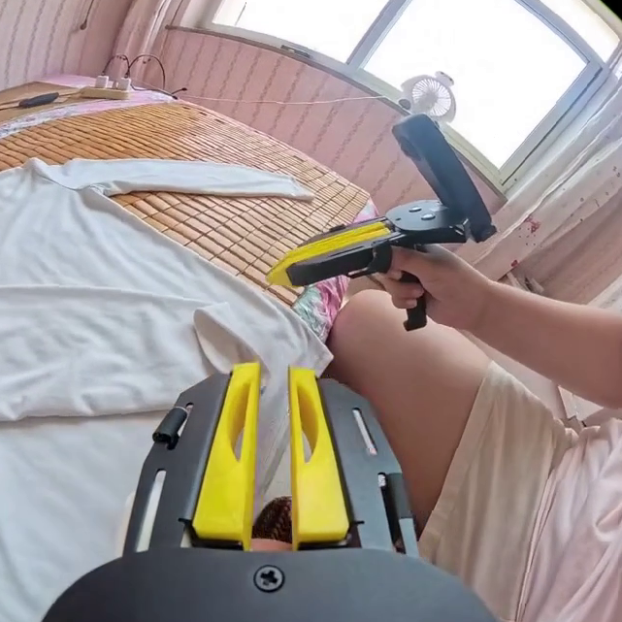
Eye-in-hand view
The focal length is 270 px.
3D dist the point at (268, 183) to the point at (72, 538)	65.4 cm
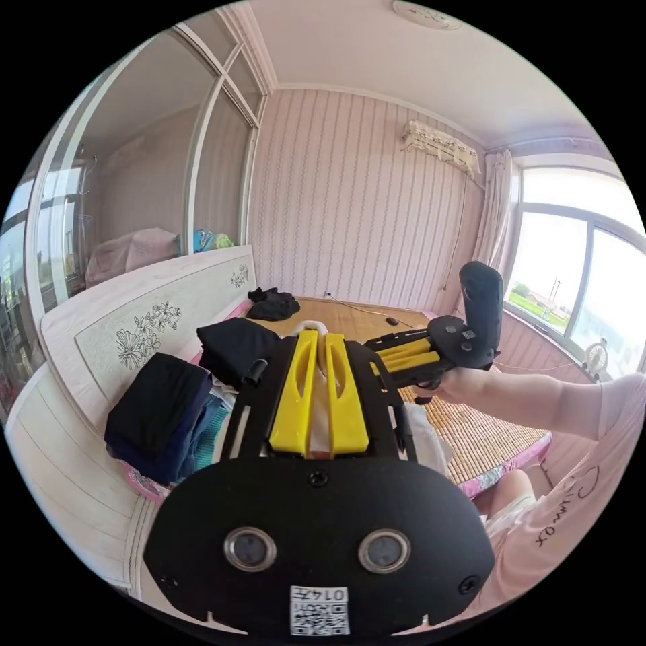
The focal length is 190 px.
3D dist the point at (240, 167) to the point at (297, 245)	110.9 cm
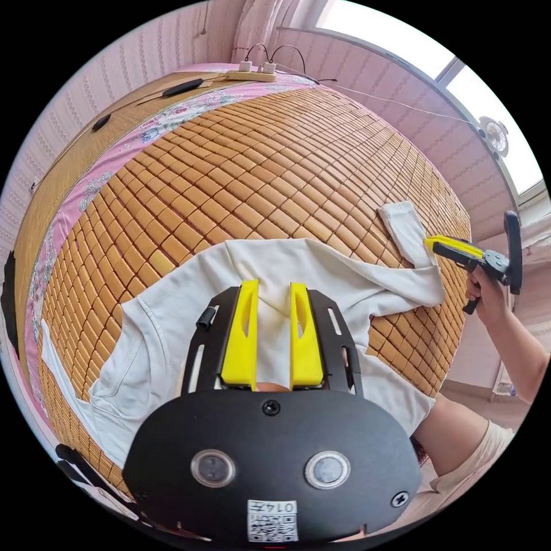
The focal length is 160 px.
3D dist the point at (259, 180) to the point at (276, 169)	4.0 cm
